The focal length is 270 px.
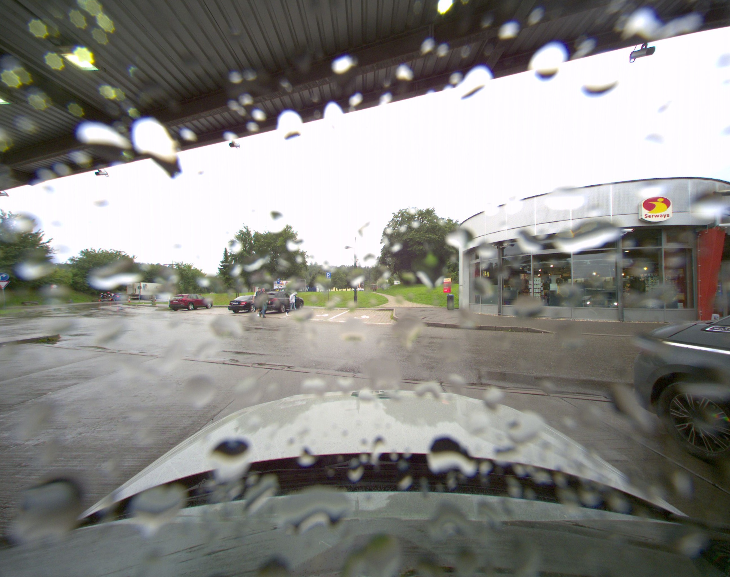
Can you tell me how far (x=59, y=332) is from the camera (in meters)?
11.0

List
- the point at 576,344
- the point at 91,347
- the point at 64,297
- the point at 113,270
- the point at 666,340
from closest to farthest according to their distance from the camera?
the point at 666,340, the point at 576,344, the point at 91,347, the point at 64,297, the point at 113,270

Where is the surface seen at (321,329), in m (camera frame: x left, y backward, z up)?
(1.93, -10.90, -1.68)

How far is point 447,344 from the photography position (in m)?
7.41

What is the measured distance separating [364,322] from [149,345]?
26.6 feet

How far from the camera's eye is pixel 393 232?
136 feet

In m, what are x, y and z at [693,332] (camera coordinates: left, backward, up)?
(-2.93, -2.47, -0.40)

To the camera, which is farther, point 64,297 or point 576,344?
point 64,297

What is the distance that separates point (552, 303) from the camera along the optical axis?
40.6 ft

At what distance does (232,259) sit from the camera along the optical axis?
5264cm

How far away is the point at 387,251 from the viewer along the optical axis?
1841 inches

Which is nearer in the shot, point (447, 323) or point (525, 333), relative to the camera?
point (525, 333)

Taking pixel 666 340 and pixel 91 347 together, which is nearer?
pixel 666 340

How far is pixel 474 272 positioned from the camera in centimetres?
1678

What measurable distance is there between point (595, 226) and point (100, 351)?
16984 mm

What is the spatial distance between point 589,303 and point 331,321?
11.5 m

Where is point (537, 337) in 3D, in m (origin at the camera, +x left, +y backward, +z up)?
(-5.10, -8.33, -1.52)

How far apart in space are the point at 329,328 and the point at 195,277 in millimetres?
75940

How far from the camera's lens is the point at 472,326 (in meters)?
10.1

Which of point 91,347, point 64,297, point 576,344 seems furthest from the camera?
point 64,297

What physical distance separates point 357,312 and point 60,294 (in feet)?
196

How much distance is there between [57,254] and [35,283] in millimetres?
5014

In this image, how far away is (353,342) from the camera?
7.88m
